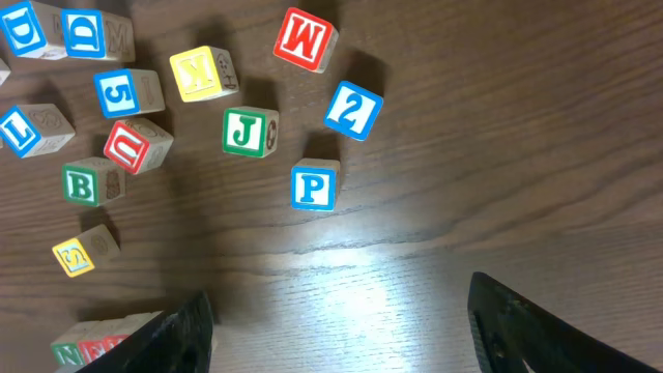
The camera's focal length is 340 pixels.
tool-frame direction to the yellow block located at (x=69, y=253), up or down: Down.
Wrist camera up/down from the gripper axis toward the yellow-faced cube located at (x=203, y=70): Up.
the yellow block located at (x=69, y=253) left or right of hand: Left.
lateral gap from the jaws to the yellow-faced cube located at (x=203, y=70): 8 cm left.
